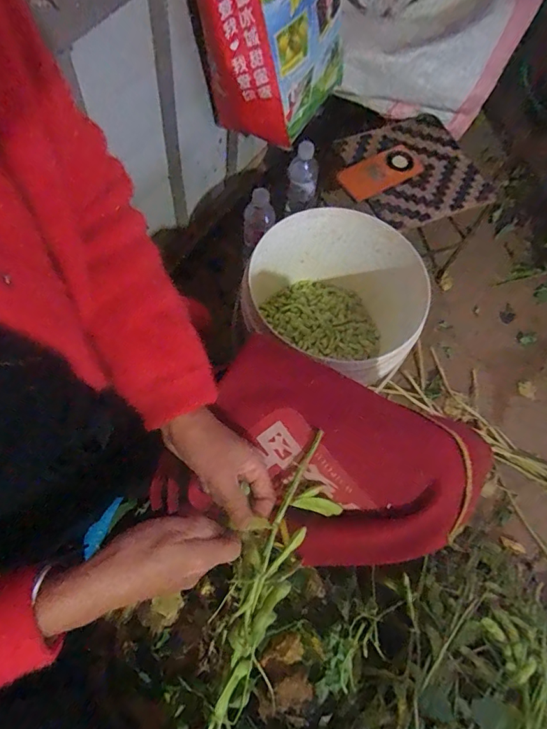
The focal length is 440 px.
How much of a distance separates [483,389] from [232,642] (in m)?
0.766

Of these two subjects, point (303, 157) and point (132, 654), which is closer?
point (132, 654)

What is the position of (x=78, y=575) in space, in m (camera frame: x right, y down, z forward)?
(-0.132, 0.143, 0.277)

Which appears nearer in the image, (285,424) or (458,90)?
(285,424)

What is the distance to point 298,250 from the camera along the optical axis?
2.561ft

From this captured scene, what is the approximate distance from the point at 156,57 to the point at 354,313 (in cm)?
48.7

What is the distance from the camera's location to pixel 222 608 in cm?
46.0

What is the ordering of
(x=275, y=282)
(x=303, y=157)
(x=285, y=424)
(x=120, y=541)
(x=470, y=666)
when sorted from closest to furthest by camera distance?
(x=120, y=541), (x=285, y=424), (x=470, y=666), (x=275, y=282), (x=303, y=157)

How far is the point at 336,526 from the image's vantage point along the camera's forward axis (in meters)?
0.410

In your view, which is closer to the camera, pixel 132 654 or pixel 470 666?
pixel 132 654

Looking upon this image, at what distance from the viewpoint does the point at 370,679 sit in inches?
18.38

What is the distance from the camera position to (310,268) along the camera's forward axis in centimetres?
81.3

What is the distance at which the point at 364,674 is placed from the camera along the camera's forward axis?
0.472 metres

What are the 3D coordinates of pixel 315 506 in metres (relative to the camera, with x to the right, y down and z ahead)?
(0.038, 0.132, 0.398)

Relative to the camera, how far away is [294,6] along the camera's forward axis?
2.086 feet

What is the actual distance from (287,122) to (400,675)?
77.2 centimetres

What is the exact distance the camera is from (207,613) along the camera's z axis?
45.9cm

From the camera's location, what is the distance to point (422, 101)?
2.887 feet

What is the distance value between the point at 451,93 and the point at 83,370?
33.66 inches

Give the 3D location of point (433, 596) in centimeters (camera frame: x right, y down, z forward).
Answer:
(20.5, 30.0, 55.8)

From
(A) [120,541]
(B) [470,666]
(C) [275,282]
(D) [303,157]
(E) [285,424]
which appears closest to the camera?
(A) [120,541]

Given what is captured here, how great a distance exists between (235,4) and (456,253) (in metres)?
0.614

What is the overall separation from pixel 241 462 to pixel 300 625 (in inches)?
8.77
